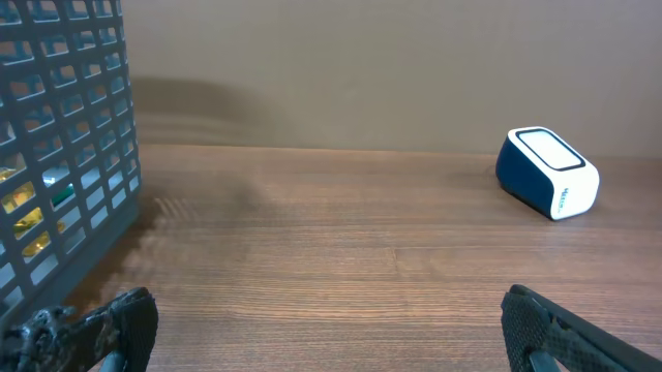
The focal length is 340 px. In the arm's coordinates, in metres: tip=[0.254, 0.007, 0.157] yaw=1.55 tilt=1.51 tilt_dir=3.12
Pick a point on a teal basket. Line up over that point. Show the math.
Teal basket: pixel (69, 164)
Where the gripper would land: below the image
Gap right in the image ≈ -0.209 m
Gap up in the image ≈ 0.172 m
Image right, in the arm's axes = (cos(yaw), sin(yaw)) = (cos(1.55), sin(1.55)) = (0.021, 1.000)
Image up, in the arm's axes = (-sin(yaw), cos(yaw)) = (-1.000, 0.021)
Move = gap right * image right + gap up * image up = -0.209 * (0.021, 1.000) + 0.172 * (-1.000, 0.021) = (-0.176, -0.205) m
New position = tip + move = (0.254, 0.007) + (-0.176, -0.205) = (0.078, -0.198) m
Distance to move = sqrt((-0.176)^2 + (-0.205)^2) = 0.270 m
Lined up before moving (within 0.02 m)? 0.270 >= 0.02, so no
